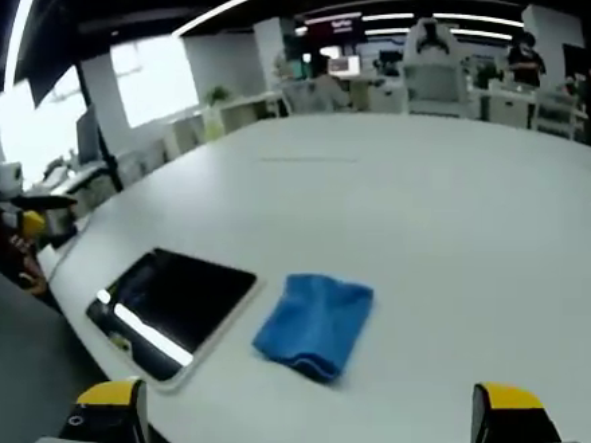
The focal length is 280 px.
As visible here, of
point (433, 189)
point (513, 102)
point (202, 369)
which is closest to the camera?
point (202, 369)

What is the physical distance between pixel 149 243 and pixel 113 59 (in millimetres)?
5396

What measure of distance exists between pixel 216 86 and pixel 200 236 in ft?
20.068

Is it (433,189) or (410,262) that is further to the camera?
(433,189)

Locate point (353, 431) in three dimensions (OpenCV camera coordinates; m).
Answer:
(0.040, 0.138, 0.147)

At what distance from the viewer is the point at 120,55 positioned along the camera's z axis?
380.7 cm

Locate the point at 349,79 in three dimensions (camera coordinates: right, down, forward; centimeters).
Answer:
(60.2, -161.5, 287.9)

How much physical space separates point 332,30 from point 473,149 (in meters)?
3.094

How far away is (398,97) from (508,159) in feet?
8.873

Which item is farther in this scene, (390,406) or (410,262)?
(410,262)

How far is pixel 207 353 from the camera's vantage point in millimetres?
225

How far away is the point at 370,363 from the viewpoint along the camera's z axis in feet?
0.634

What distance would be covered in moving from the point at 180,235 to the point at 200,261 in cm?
11.4

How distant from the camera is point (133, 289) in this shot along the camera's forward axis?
0.328 meters

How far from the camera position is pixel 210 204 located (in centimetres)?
53.4

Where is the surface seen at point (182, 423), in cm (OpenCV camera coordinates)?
(-9.0, 15.4, 16.6)

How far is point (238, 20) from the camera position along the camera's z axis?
5.365 meters

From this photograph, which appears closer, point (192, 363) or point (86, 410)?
point (86, 410)

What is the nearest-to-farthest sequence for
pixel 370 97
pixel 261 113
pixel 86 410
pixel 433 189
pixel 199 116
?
pixel 86 410
pixel 433 189
pixel 370 97
pixel 199 116
pixel 261 113

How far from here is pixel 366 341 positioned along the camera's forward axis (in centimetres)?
21.2

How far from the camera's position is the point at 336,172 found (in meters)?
0.555

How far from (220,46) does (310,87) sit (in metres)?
4.656

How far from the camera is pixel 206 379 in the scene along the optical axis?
0.202m
